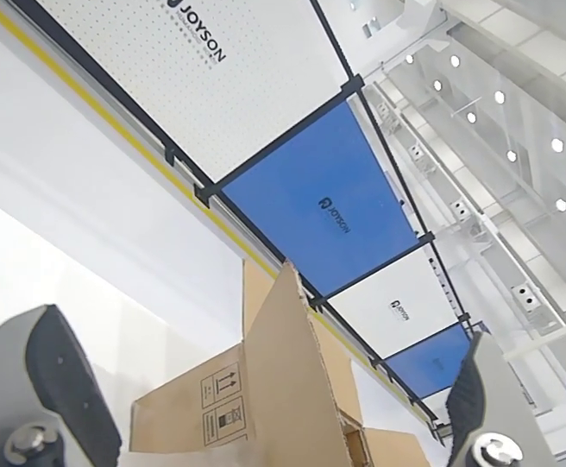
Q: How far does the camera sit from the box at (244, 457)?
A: Measured from the camera, the box at (244, 457) is 0.27 meters away.
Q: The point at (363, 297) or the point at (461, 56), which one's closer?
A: Comparing the point at (461, 56) and the point at (363, 297), the smaller distance from the camera belongs to the point at (363, 297).
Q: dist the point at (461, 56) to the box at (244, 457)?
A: distance from the point at (461, 56) to the box at (244, 457) is roughly 11.83 meters
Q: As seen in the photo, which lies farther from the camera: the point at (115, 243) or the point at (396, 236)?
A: Of the point at (115, 243) and the point at (396, 236), the one sitting further away is the point at (396, 236).
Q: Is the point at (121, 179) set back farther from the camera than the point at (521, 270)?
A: Nope
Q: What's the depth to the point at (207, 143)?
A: Looking through the camera, the point at (207, 143) is about 2.50 meters away.
